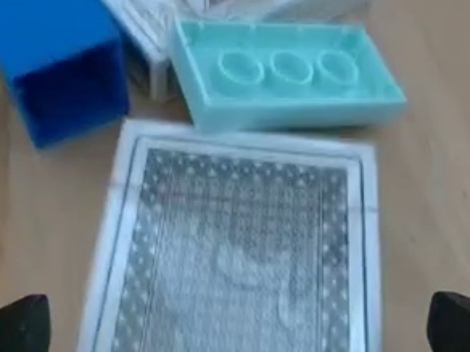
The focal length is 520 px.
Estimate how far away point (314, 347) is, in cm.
11.3
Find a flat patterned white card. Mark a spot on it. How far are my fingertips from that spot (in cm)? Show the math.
Where the fingertips would meet: pixel (239, 312), depth ≈ 10.9 cm
Flat patterned white card: pixel (224, 319), depth ≈ 11.6 cm
Ahead = object depth - fingertip depth = 11.6 - 10.9 = 0.7 cm
Right of the fingertips ≈ -0.3 cm
Down from the fingertips ≈ 0.3 cm
Straight-line distance = √(ahead² + right² + down²) = √(0.7² + (-0.3)² + 0.3²) = 0.8 cm
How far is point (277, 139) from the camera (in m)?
0.137
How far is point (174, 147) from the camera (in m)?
0.135
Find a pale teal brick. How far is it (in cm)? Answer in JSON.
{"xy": [290, 73], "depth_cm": 15.0}
